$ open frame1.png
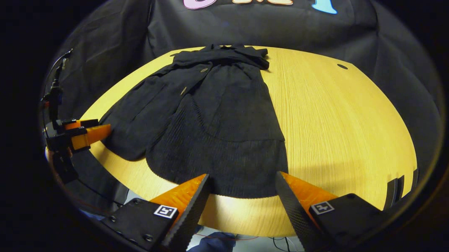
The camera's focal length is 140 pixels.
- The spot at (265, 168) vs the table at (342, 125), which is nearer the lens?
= spot at (265, 168)
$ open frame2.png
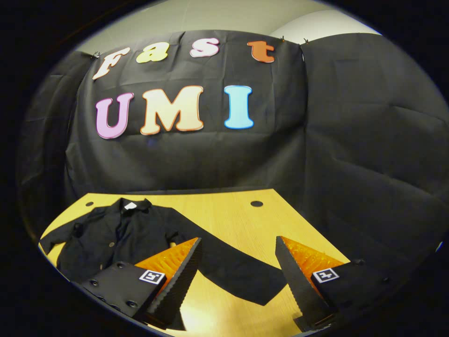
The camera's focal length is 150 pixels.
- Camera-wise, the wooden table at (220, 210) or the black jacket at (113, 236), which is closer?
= black jacket
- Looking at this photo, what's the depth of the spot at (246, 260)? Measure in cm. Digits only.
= 29.3
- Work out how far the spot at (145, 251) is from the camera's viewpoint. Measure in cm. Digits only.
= 29.9
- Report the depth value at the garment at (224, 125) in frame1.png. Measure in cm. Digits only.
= 19.7
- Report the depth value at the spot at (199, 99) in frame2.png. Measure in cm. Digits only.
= 79.8
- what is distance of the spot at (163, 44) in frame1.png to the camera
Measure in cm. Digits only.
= 78.8
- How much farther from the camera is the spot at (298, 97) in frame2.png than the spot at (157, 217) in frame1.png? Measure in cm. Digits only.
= 79.3
